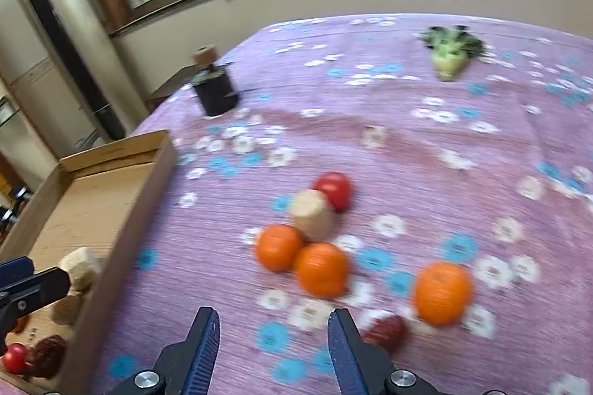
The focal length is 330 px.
If the screen darkens row by row starting at the top, which of the oranges or the loose date goes dark first?
[a] the oranges [b] the loose date
[a]
Does moving the loose date to the image centre require increasing its x-coordinate?
[a] yes [b] no
[b]
Which side edge, right or left, would the loose date leave the frame through if it took the longest horizontal path out?
[a] right [b] left
[b]
Were the photo printed and hung upside down on a wall, which of the oranges or the loose date would be seen nearer the ceiling?
[a] the loose date [b] the oranges
[a]
